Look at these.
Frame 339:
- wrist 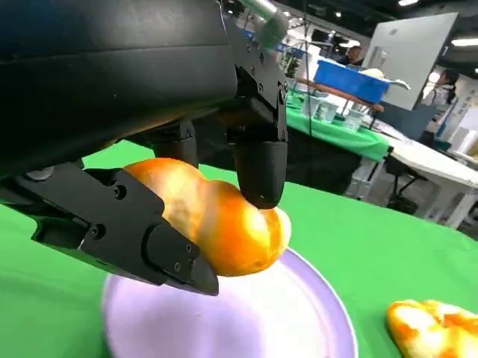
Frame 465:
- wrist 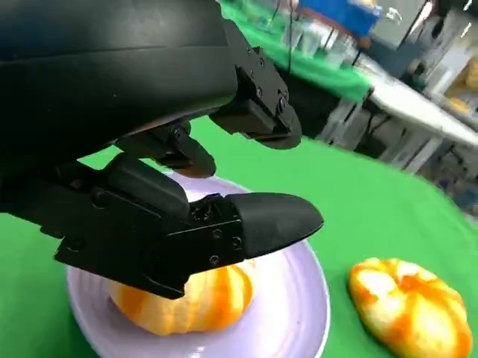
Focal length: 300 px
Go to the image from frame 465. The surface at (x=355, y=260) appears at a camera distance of 33 cm.
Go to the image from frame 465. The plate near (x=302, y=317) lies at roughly 22 cm from the camera.
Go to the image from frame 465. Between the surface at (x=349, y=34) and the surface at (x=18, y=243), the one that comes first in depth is the surface at (x=18, y=243).
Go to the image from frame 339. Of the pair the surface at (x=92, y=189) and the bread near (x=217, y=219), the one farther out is the bread near (x=217, y=219).
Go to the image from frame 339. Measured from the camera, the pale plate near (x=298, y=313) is 26 cm away.
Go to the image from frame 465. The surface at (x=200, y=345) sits 19 cm from the camera.
